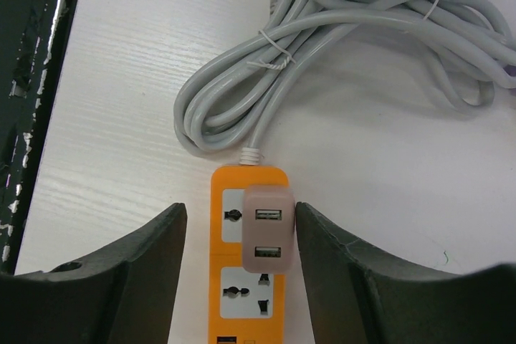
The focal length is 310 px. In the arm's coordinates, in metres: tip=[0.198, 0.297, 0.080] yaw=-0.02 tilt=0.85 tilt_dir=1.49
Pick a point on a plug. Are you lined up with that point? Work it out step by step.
Plug: at (268, 202)
Going straight down, the gripper lands at: (239, 207)
Offset right in the picture: about 0.014 m
Offset up in the picture: about 0.002 m
Picture right, in the arm's axes = (cos(yaw), sin(yaw)) = (cos(-0.02), sin(-0.02)) = (1.000, -0.020)
Picture up, in the arm's axes = (-sin(yaw), cos(yaw)) = (0.020, 1.000)
Move = offset right * picture right + offset up * picture up = 0.014 * (1.000, -0.020) + 0.002 * (0.020, 1.000) = (0.014, 0.002) m
New position = tip + move = (0.198, 0.297) + (0.014, 0.002) = (0.212, 0.299) m
Distance to move = sqrt(0.014^2 + 0.002^2) = 0.014 m
Lined up (within 0.02 m)? 0.014 < 0.02, so yes
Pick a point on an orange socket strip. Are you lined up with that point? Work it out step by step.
Orange socket strip: at (239, 331)
Going straight down, the gripper lands at: (239, 207)
Offset right in the picture: about 0.002 m
Offset up in the picture: about -0.086 m
Picture right, in the arm's axes = (cos(yaw), sin(yaw)) = (cos(-0.02), sin(-0.02)) = (1.000, -0.020)
Picture up, in the arm's axes = (-sin(yaw), cos(yaw)) = (0.020, 1.000)
Move = offset right * picture right + offset up * picture up = 0.002 * (1.000, -0.020) + (-0.086) * (0.020, 1.000) = (0.000, -0.086) m
New position = tip + move = (0.198, 0.297) + (0.000, -0.086) = (0.198, 0.211) m
Distance to move = sqrt(0.000^2 + (-0.086)^2) = 0.086 m
Lined up (within 0.02 m)? 0.086 >= 0.02, so no
